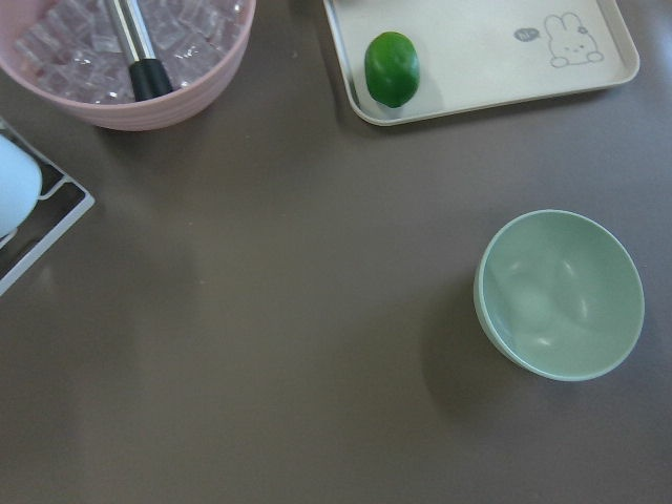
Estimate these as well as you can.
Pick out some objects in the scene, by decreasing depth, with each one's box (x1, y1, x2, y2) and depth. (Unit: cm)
- white rectangular tray: [323, 0, 639, 125], 48.9 cm
- light green bowl: [474, 210, 645, 381], 42.6 cm
- green lime: [364, 32, 420, 108], 42.2 cm
- clear ice cube: [209, 18, 242, 55], 39.5 cm
- clear ice cube: [144, 8, 190, 49], 39.4 cm
- clear ice cube: [90, 8, 122, 52], 39.3 cm
- clear ice cube: [161, 34, 222, 87], 38.7 cm
- clear ice cube: [15, 32, 55, 70], 38.2 cm
- clear ice cube: [38, 65, 71, 98], 38.2 cm
- pink bowl: [0, 0, 256, 130], 35.9 cm
- metal utensil: [105, 0, 173, 101], 35.1 cm

